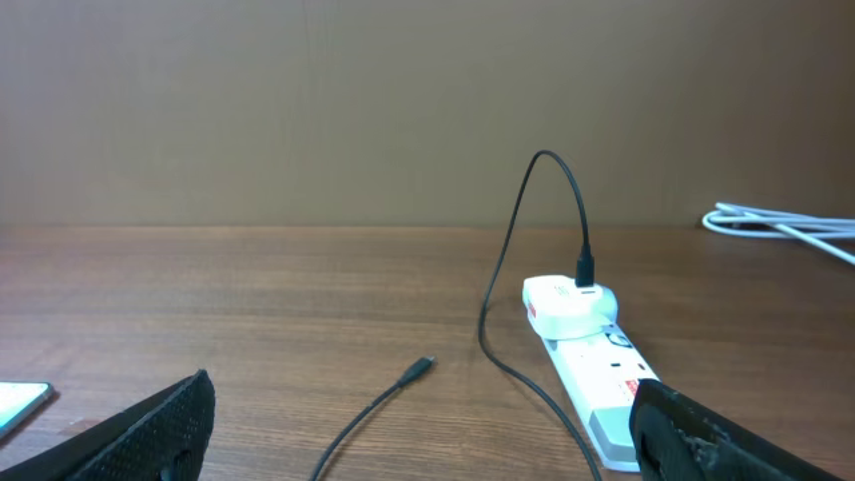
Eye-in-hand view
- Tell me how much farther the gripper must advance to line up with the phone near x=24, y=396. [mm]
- 189mm.
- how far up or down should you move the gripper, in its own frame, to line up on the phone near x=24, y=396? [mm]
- 188mm down.
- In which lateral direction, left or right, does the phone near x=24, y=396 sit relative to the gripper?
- Left.
